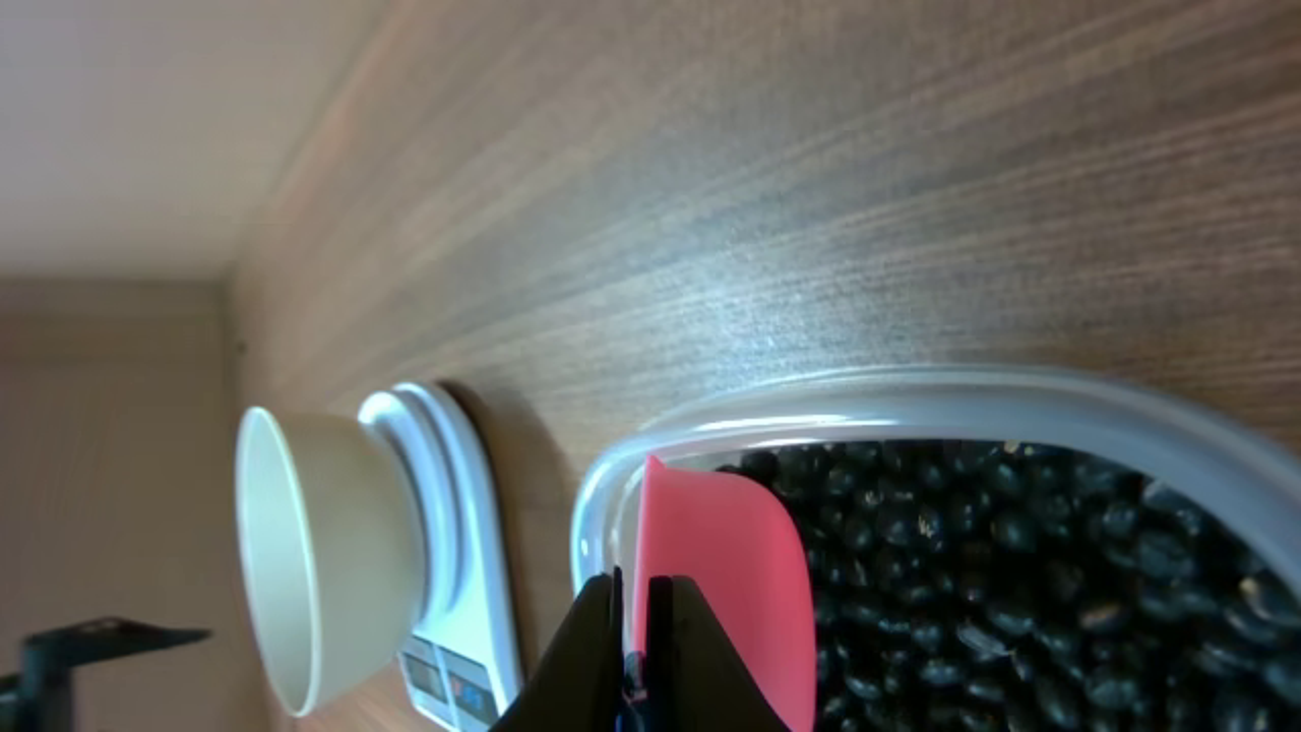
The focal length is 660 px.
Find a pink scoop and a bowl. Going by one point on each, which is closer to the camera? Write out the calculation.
Pink scoop: pixel (716, 527), depth ≈ 11.2 cm
Bowl: pixel (332, 541), depth ≈ 30.4 cm
Depths: 11.2 < 30.4
Closer: pink scoop
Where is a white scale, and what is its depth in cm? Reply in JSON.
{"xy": [458, 653], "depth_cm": 37.6}
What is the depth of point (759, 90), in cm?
21.6
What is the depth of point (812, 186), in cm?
20.4
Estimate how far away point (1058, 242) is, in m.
0.15
